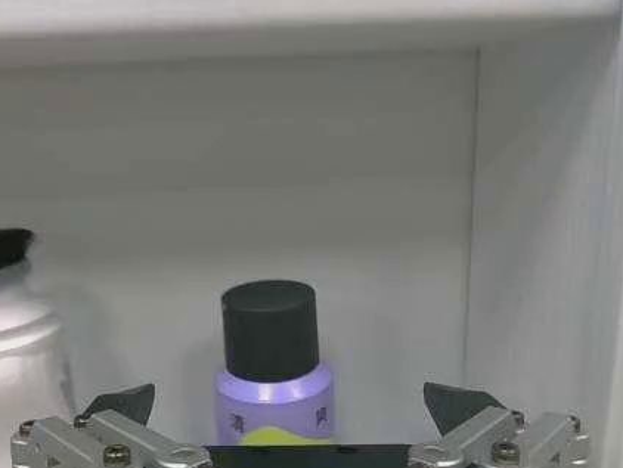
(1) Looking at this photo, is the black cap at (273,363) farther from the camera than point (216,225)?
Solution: no
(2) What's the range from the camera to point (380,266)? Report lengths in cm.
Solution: about 26.7 cm
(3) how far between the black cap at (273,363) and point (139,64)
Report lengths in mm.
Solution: about 131 mm
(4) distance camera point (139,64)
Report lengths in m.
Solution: about 0.232 m
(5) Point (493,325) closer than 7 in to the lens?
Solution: no
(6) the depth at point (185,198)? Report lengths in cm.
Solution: about 24.8 cm
